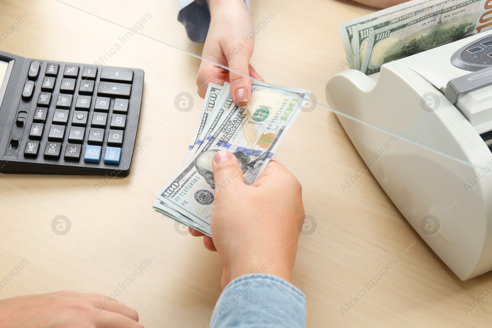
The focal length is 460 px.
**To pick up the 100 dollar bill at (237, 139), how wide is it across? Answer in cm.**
Roughly 5.3 centimetres

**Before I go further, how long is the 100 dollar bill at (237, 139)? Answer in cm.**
Roughly 14.6 centimetres

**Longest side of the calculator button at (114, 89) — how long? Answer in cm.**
Roughly 3.0 centimetres

